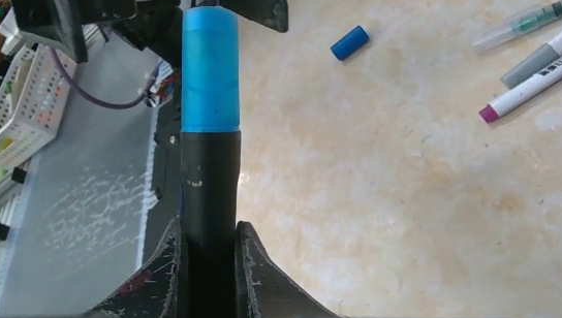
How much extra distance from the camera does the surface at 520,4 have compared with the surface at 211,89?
Roughly 20.9 cm.
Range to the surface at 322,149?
Roughly 37.4 cm.
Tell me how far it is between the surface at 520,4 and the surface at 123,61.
Roughly 59.8 cm.
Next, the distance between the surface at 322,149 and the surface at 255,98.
Roughly 12.0 cm.
